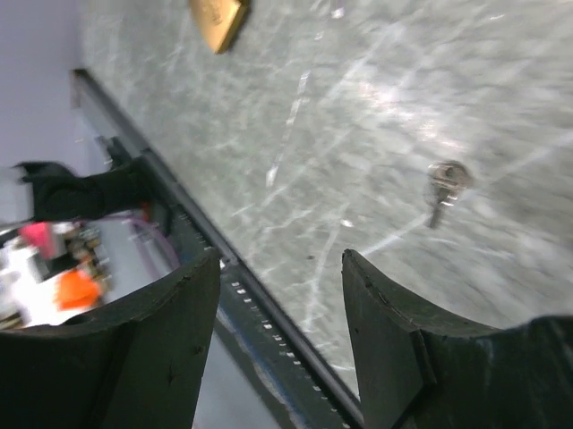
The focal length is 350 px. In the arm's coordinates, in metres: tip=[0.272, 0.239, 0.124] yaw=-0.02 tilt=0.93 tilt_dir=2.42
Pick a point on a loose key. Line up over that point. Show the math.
Loose key: at (443, 186)
Spot straight below the gripper: (411, 203)
Offset right in the picture ≈ 0.019 m
Offset up in the picture ≈ 0.014 m
Picture right, in the arm's axes = (cos(yaw), sin(yaw)) = (cos(-0.02), sin(-0.02)) = (1.000, -0.020)
Picture up, in the arm's axes = (-sin(yaw), cos(yaw)) = (0.020, 1.000)
Move = offset right × picture right + offset up × picture up = 0.019 × (1.000, -0.020) + 0.014 × (0.020, 1.000) = (0.019, 0.014) m
New position = tip + move = (0.272, 0.239) + (0.019, 0.014) = (0.291, 0.253) m
Distance to move = √(0.019² + 0.014²) = 0.024 m
Already lined up (within 0.02 m)? 0.024 ≥ 0.02, so no
